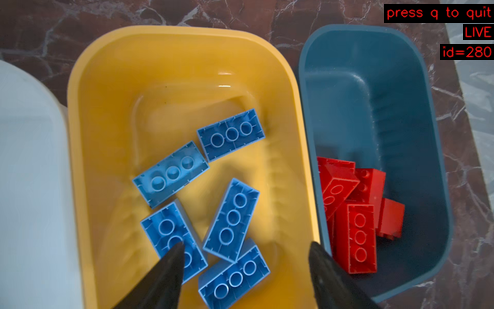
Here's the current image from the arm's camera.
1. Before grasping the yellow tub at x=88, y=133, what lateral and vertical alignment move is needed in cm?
10 centimeters to the left, then 5 centimeters up
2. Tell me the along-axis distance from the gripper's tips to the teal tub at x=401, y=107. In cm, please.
15 centimeters
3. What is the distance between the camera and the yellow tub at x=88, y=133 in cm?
11 centimeters
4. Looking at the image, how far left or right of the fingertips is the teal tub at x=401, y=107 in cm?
20 centimeters to the right
